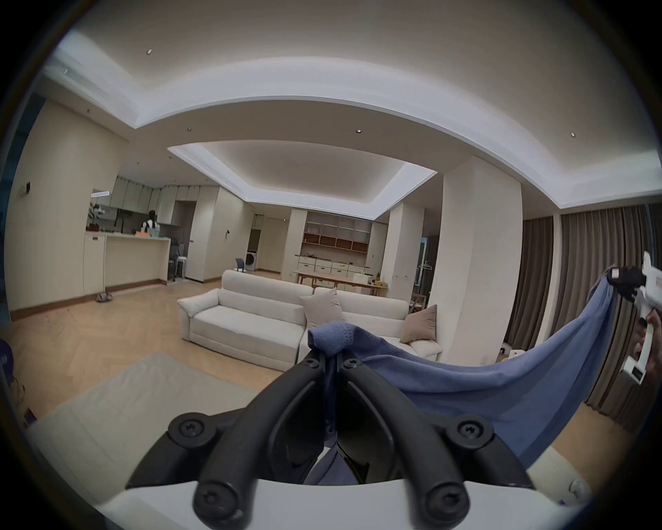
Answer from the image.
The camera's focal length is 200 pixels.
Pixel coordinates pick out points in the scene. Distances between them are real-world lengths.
Prompt: Kindly provide the distance between the spot at pixel x=232, y=281 and the spot at pixel x=399, y=102. A rough figure will do.
Response: The spot at pixel x=399, y=102 lies at a distance from the spot at pixel x=232, y=281 of about 9 feet.

Prompt: I need to know: is the spot at pixel x=232, y=281 nearer the camera than the spot at pixel x=214, y=219 is? Write 1 for yes and 0 for no.
Response: 1

Prompt: In three-dimensional space, how far apart are the spot at pixel x=443, y=152 and the spot at pixel x=422, y=170? A rough figure will do.
Response: The segment joining the spot at pixel x=443, y=152 and the spot at pixel x=422, y=170 has a length of 3 feet.

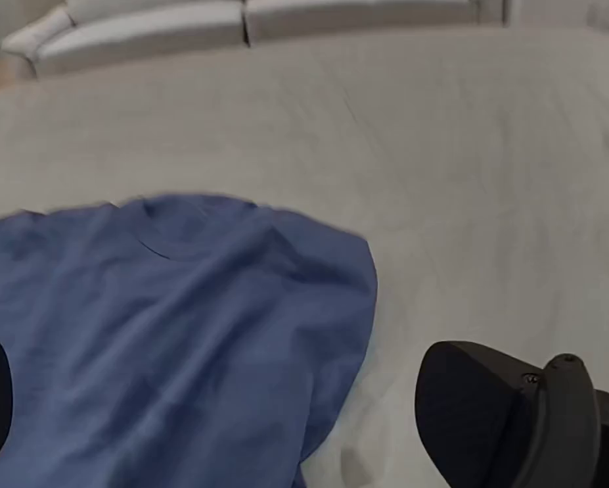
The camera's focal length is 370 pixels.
Prompt: Kindly provide the distance between the spot at pixel x=447, y=123 and the spot at pixel x=11, y=4. A rough figure will do.
Response: The spot at pixel x=11, y=4 lies at a distance from the spot at pixel x=447, y=123 of about 16 feet.

Prompt: I need to know: is the spot at pixel x=422, y=22 nearer the camera than the spot at pixel x=108, y=425 is? Write 1 for yes and 0 for no.
Response: 0

Prompt: In three-dimensional space, how far apart are the spot at pixel x=422, y=22 and the spot at pixel x=272, y=474? A rough figure will do.
Response: The segment joining the spot at pixel x=422, y=22 and the spot at pixel x=272, y=474 has a length of 6 feet.

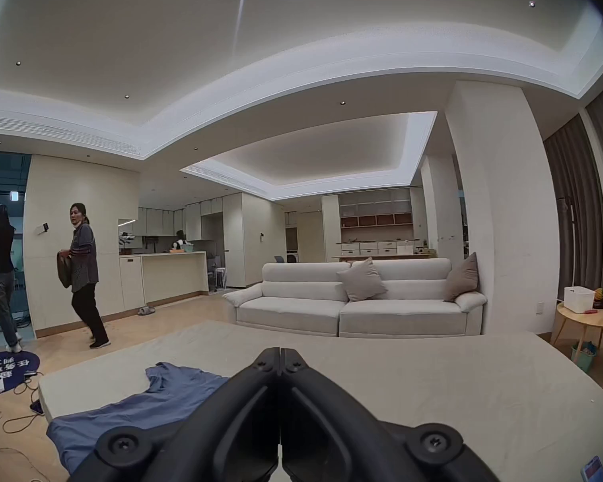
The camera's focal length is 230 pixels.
Prompt: Kindly provide the distance between the spot at pixel x=100, y=247 and the spot at pixel x=380, y=262. A rough figure will do.
Response: The spot at pixel x=380, y=262 lies at a distance from the spot at pixel x=100, y=247 of about 12 feet.

Prompt: I need to know: is the spot at pixel x=203, y=202 nearer the camera than the spot at pixel x=380, y=262 is? Write 1 for yes and 0 for no.
Response: 0

Prompt: In three-dimensional space, how far apart are the spot at pixel x=259, y=71 and the spot at pixel x=127, y=92? A rough figure will do.
Response: The segment joining the spot at pixel x=259, y=71 and the spot at pixel x=127, y=92 has a length of 5 feet.

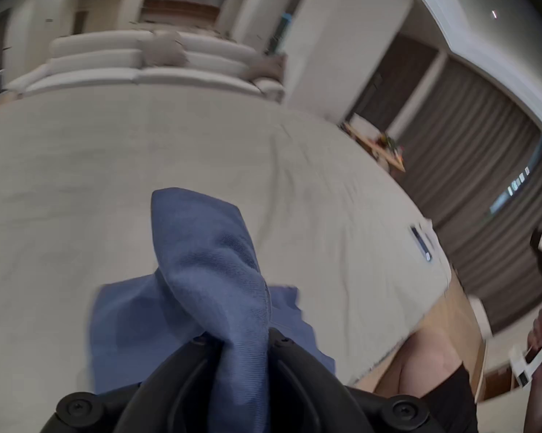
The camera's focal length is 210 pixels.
Prompt: Kindly provide the distance between the spot at pixel x=384, y=137 and the spot at pixel x=176, y=174. A rough figure will do.
Response: The spot at pixel x=176, y=174 lies at a distance from the spot at pixel x=384, y=137 of about 7 feet.

Prompt: I need to know: is the spot at pixel x=370, y=288 nearer the camera than the spot at pixel x=417, y=176 is? Write 1 for yes and 0 for no.
Response: 1

Prompt: In three-dimensional space, how far apart are the spot at pixel x=302, y=146 and the spot at pixel x=312, y=346? A rough figure will do.
Response: The segment joining the spot at pixel x=302, y=146 and the spot at pixel x=312, y=346 has a length of 2 feet.

